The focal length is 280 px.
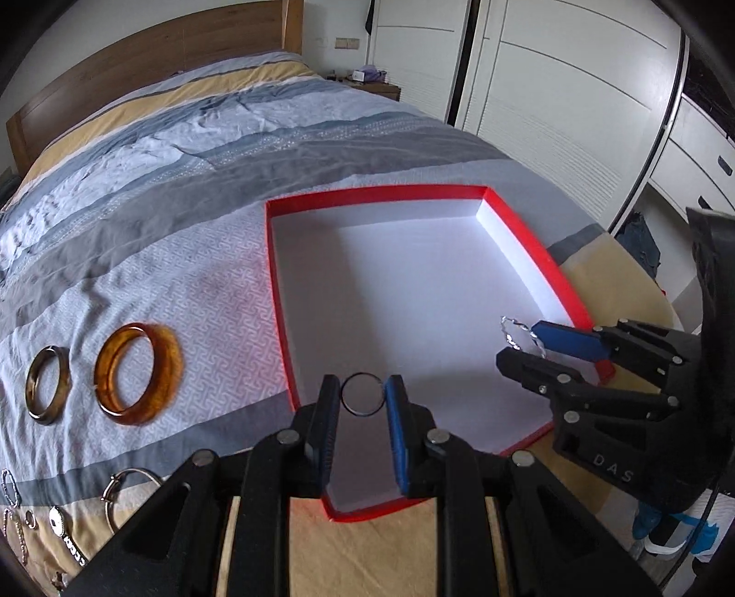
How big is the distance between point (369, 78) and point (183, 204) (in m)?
1.62

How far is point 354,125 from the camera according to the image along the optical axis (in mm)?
440

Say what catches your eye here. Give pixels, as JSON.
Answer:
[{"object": "silver bangle", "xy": [124, 494]}, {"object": "dark olive bangle", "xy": [47, 384]}, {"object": "watch", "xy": [65, 533]}, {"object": "amber bangle", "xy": [138, 374]}, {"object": "red box", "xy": [278, 294]}, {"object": "chain", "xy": [13, 502]}]

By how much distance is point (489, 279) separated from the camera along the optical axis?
219mm

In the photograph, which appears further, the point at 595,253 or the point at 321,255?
the point at 595,253

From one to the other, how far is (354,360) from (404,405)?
3.13 inches

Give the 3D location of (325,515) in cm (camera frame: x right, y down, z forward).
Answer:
(-2.0, 10.6, 11.6)

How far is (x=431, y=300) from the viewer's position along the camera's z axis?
201 millimetres

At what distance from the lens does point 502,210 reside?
0.736 feet

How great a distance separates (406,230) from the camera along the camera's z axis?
0.24m

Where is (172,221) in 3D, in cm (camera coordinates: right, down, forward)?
(-20.0, -9.2, 23.4)

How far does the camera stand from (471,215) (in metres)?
0.26

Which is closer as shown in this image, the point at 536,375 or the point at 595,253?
the point at 536,375

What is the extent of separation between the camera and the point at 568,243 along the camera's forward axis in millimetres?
266

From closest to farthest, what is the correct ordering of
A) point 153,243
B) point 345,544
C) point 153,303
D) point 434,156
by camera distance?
point 345,544 → point 153,303 → point 153,243 → point 434,156

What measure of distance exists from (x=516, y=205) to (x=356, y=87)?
4.728 feet

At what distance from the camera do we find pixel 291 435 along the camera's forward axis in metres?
0.07

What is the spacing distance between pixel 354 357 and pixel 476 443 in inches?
3.64
